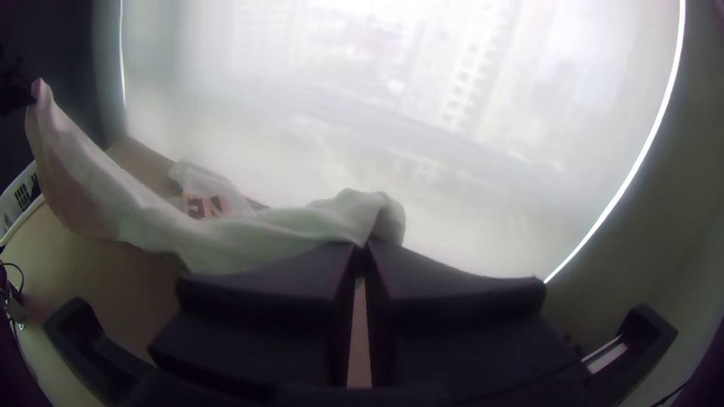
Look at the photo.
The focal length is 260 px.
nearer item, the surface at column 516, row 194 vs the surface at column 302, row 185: The surface at column 516, row 194.
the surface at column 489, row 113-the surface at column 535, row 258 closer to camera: The surface at column 489, row 113.
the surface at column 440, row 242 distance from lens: 70.1 centimeters.
